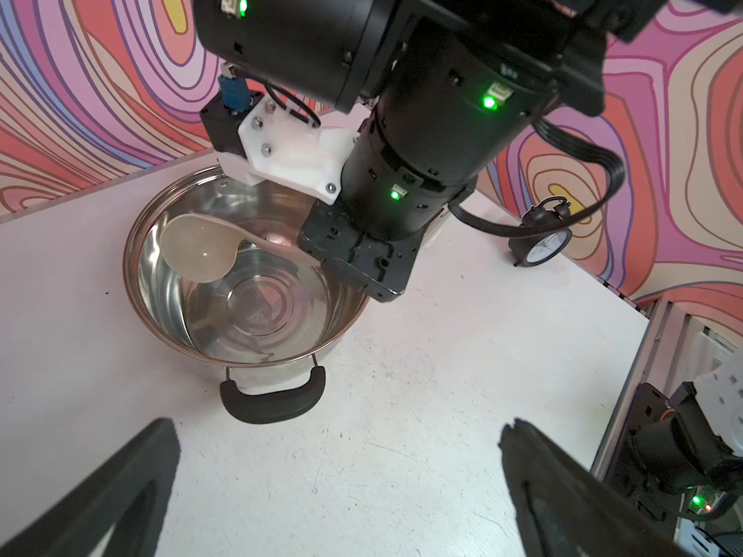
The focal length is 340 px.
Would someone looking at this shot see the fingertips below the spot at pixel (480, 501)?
No.
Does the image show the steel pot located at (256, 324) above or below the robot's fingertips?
The steel pot located at (256, 324) appears above the robot's fingertips in the image.
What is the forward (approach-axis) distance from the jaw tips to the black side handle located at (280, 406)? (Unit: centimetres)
It's 12.0 centimetres.
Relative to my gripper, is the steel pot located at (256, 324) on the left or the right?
Pretty sure it's left.
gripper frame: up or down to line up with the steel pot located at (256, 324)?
To aim directly at the steel pot located at (256, 324), the end effector must shift, in its own frame, down.
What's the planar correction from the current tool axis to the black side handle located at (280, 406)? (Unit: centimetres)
The in-plane displacement from the gripper axis to the black side handle located at (280, 406) amounts to 4.7 centimetres to the left and 13.3 centimetres down.
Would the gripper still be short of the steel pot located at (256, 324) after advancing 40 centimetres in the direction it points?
no
